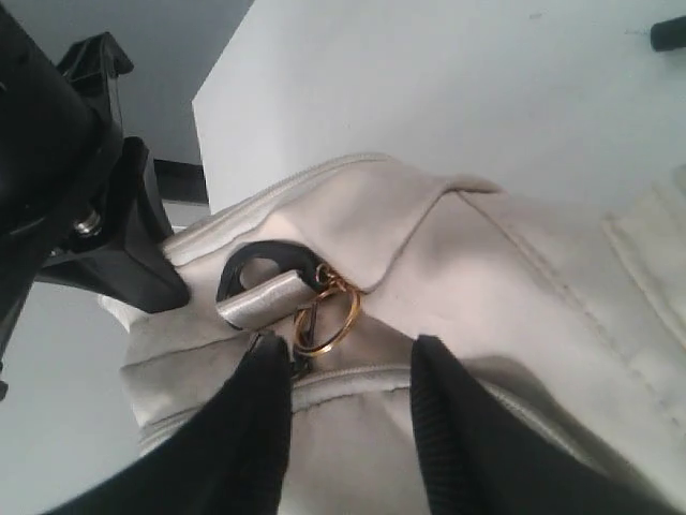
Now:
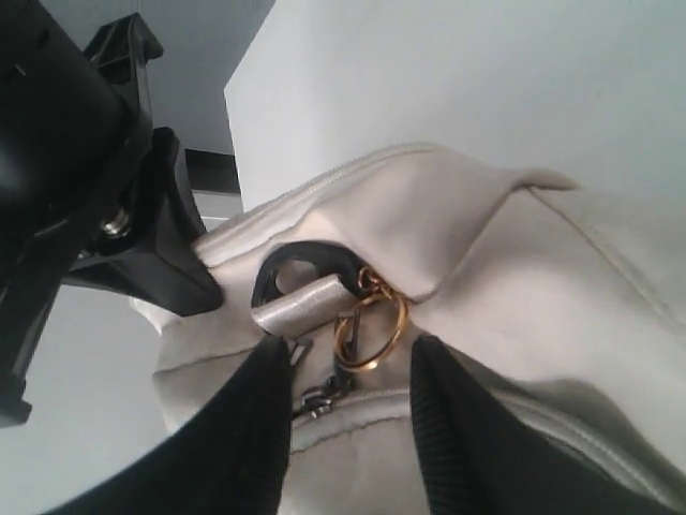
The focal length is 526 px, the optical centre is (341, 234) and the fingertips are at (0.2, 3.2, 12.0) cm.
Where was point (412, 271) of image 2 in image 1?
[362, 266]
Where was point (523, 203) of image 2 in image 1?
[452, 204]
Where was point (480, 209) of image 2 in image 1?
[417, 210]
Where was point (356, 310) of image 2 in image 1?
[314, 302]
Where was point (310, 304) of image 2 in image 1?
[271, 298]
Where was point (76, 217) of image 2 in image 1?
[50, 217]
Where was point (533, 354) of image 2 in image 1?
[466, 334]
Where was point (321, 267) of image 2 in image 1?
[281, 264]
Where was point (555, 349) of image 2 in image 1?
[484, 329]
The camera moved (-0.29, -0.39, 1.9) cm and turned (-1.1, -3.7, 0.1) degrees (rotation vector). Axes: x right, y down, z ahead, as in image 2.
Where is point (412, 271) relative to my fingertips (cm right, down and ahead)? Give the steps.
Same point in image 1: (362, 266)
Lens distortion: small
With the camera's turn undone = (362, 266) rotated by (1.1, 3.7, -0.1) degrees = (396, 256)
Shift in x = 396 − 412 = -16 px
Pixels from centre = 396 − 341 = 55 px
Depth = (focal length × move right − pixels from centre × move ahead) / shift = (526 × (-0.29) − 55 × 1.9) / (-16) = (-152.54 − 104.5) / (-16) = -257.04 / (-16) = 16.1 cm
Right of the camera = (x − centre x) × depth / focal length = (412 − 341) × 16.1 / 526 = 2.2 cm
Down from the camera = (y − centre y) × depth / focal length = (271 − 234) × 16.1 / 526 = 1.1 cm
Offset = (right, down, depth) − fingertips = (2.2, 1.1, 16.1) − (0.2, 3.2, 12.0) = (2.0, -2.1, 4.1) cm
Is that point where the fingertips would close? no
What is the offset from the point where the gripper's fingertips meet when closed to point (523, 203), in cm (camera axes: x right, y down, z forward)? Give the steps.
Same point in image 1: (452, 204)
Lens distortion: small
With the camera's turn undone = (452, 204) rotated by (1.1, 3.7, -0.1) degrees = (488, 193)
Shift in x = 488 − 523 = -35 px
Pixels from centre = 488 − 341 = 147 px
Depth = (focal length × move right − pixels from centre × move ahead) / shift = (526 × (-0.29) − 147 × 1.9) / (-35) = (-152.54 − 279.3) / (-35) = -431.84 / (-35) = 12.3 cm
Right of the camera = (x − centre x) × depth / focal length = (523 − 341) × 12.3 / 526 = 4.3 cm
Down from the camera = (y − centre y) × depth / focal length = (203 − 234) × 12.3 / 526 = -0.7 cm
Offset = (right, down, depth) − fingertips = (4.3, -0.7, 12.3) − (0.2, 3.2, 12.0) = (4.1, -3.9, 0.3) cm
Is that point where the fingertips would close? no
